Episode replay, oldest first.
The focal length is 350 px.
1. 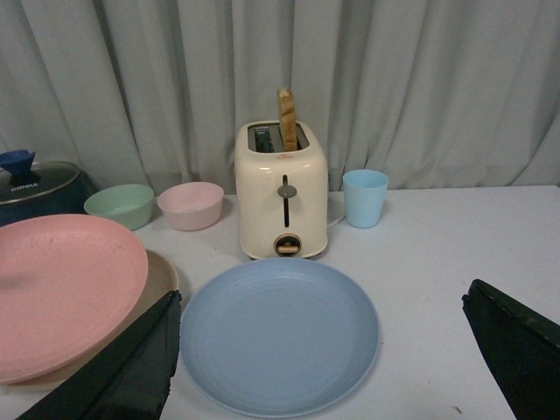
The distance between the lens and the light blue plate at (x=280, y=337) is 0.407 m.
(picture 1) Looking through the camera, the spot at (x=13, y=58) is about 0.564 m away.
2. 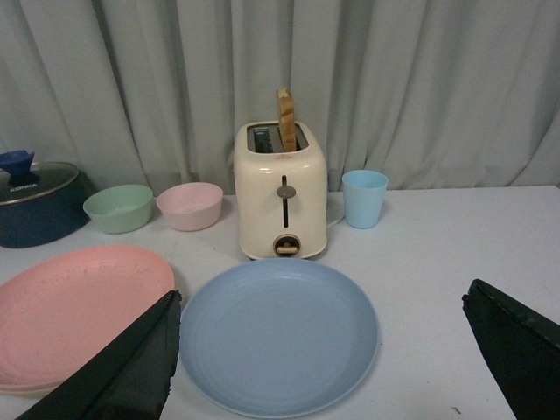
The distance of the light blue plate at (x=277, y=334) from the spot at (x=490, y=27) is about 0.577 m.
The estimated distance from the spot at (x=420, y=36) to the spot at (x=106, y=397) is 0.653 m.
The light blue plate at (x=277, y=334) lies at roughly 0.410 m from the camera.
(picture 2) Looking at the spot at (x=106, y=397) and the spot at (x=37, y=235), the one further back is the spot at (x=37, y=235).
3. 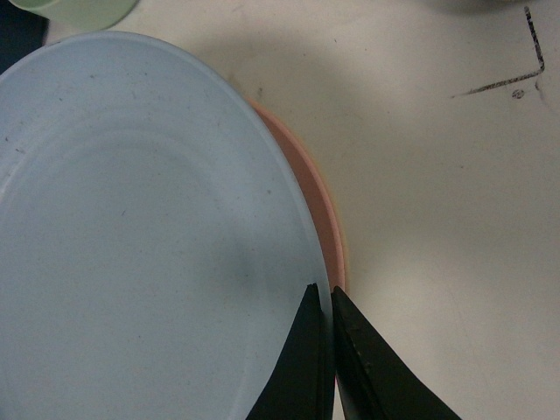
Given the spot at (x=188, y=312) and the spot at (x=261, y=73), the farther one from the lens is the spot at (x=261, y=73).
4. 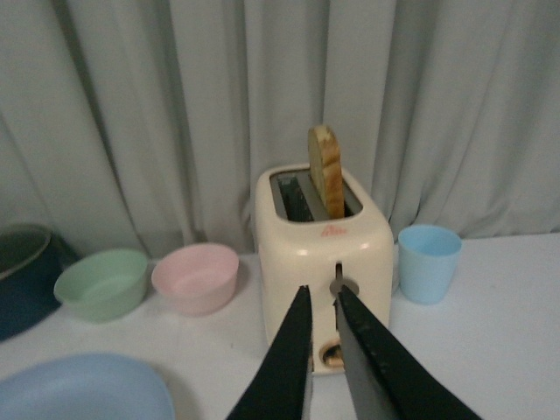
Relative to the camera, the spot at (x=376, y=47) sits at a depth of 0.396 m.
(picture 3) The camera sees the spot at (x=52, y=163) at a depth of 0.166 m.
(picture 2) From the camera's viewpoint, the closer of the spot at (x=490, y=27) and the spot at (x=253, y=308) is the spot at (x=253, y=308).
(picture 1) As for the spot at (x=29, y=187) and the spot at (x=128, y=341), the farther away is the spot at (x=29, y=187).
